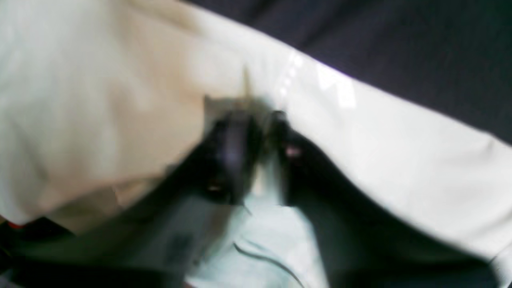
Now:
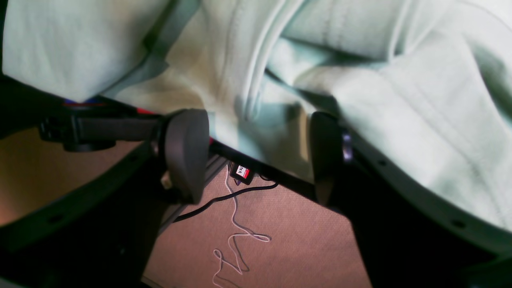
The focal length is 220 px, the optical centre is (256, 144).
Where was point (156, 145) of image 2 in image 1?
moved
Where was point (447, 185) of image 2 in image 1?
out of view
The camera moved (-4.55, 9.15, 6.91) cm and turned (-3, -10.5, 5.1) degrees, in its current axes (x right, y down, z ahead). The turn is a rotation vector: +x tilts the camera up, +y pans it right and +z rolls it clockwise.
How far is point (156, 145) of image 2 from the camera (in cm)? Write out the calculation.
Match in image 1: it moved, so can't triangulate
Depth ≈ 7.9 cm
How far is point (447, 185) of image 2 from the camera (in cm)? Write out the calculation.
Match in image 1: out of view, so can't triangulate
Depth ≈ 9.7 cm
